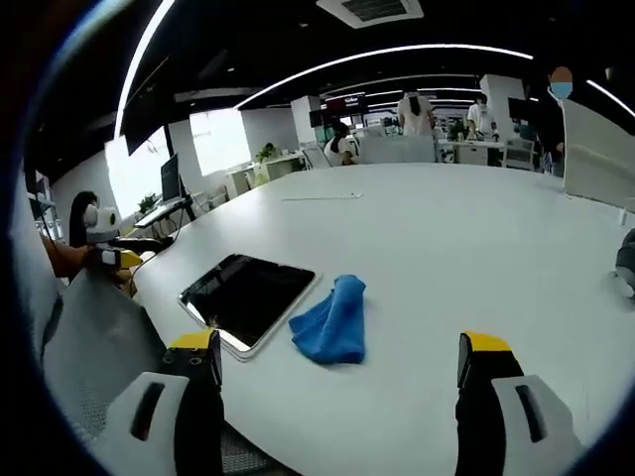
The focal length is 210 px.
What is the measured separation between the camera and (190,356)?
0.225ft

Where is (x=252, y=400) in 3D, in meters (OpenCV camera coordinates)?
(-0.071, 0.148, 0.142)

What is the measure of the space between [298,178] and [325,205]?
2.138 ft

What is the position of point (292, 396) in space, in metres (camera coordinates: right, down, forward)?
(-0.033, 0.138, 0.145)

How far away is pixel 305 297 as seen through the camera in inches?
10.33

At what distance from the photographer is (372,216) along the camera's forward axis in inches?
18.07

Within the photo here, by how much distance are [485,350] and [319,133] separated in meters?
3.94

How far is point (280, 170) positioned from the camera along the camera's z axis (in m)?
4.06

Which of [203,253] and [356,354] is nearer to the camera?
[356,354]

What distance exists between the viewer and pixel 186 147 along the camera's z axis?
11.998 feet

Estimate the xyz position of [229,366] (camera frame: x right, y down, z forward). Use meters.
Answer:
(-0.108, 0.138, 0.179)

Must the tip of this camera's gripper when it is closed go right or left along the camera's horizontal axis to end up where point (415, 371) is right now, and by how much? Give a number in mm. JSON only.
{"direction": "right", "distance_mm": 64}

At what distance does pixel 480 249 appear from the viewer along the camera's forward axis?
27.1 cm

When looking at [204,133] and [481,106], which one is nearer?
[481,106]

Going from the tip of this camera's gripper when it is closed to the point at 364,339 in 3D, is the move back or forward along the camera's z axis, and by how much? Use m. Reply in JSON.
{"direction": "forward", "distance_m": 0.063}

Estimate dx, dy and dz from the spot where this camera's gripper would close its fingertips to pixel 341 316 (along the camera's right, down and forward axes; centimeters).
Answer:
(0.2, 2.2, 7.4)

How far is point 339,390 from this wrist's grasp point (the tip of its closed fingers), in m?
0.08

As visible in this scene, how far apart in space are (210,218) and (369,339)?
2.690 ft

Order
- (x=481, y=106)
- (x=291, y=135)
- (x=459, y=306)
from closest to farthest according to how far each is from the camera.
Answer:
(x=459, y=306), (x=481, y=106), (x=291, y=135)

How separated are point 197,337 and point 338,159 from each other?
2.40 metres

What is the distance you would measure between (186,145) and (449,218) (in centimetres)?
531.4

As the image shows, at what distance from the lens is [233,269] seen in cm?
35.5

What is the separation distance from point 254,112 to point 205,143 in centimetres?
174.6

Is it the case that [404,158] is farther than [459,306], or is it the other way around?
[404,158]

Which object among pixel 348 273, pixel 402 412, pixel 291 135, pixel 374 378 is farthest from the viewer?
pixel 291 135

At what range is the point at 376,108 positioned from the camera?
5.07 m

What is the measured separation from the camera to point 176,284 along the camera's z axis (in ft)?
1.15
